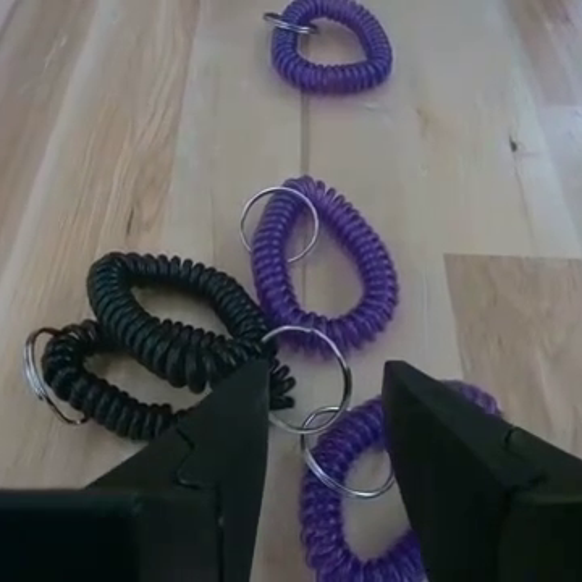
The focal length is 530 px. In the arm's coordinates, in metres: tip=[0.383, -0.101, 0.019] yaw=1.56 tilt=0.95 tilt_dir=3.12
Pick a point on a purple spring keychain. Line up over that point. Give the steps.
Purple spring keychain: pixel (333, 80)
Spot straight below the gripper: (323, 426)
Error right in the image ≈ 0.010 m
Error up in the image ≈ 0.128 m
Image right, in the arm's axes = (cos(yaw), sin(yaw)) = (cos(1.56), sin(1.56)) = (0.011, 1.000)
Image up, in the arm's axes = (-sin(yaw), cos(yaw)) = (-1.000, 0.011)
Move = error right × image right + error up × image up = 0.010 × (0.011, 1.000) + 0.128 × (-1.000, 0.011) = (-0.128, 0.011) m
Target = tip + move = (0.383, -0.101) + (-0.128, 0.011) = (0.255, -0.090) m
Length of the move = √((-0.128)² + 0.011²) = 0.128 m
Lined up already (within 0.02 m)? 0.128 ≥ 0.02, so no
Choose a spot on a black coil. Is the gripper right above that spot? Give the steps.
Black coil: pixel (183, 353)
Spot straight below the gripper: (323, 426)
Error right in the image ≈ -0.032 m
Error up in the image ≈ 0.012 m
Image right, in the arm's axes = (cos(yaw), sin(yaw)) = (cos(1.56), sin(1.56)) = (0.011, 1.000)
Image up, in the arm's axes = (-sin(yaw), cos(yaw)) = (-1.000, 0.011)
Move = error right × image right + error up × image up = -0.032 × (0.011, 1.000) + 0.012 × (-1.000, 0.011) = (-0.012, -0.032) m
Target = tip + move = (0.383, -0.101) + (-0.012, -0.032) = (0.371, -0.133) m
Length of the move = √((-0.012)² + (-0.032)²) = 0.034 m
Lined up (within 0.02 m)? 0.034 ≥ 0.02, so no
